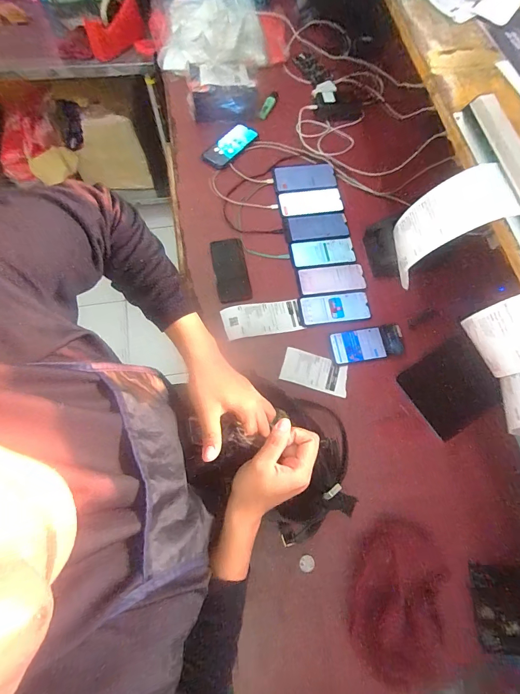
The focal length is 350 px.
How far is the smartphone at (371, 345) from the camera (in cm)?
78.8
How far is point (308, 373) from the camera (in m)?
0.767
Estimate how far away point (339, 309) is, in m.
0.813
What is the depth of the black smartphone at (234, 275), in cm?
83.3
